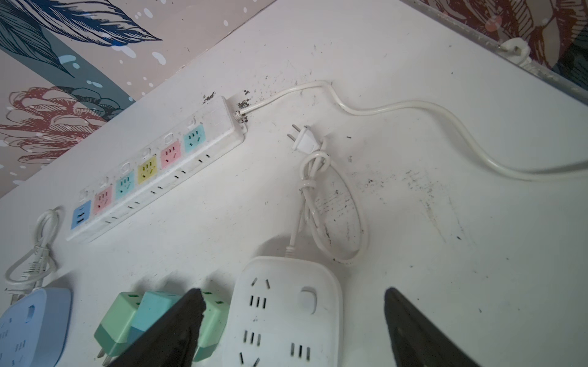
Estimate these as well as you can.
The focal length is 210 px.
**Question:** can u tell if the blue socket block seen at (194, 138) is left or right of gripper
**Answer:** left

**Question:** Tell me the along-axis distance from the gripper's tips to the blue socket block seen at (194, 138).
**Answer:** 22.9 cm

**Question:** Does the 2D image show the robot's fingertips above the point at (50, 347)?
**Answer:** yes

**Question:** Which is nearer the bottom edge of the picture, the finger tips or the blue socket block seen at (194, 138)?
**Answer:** the finger tips

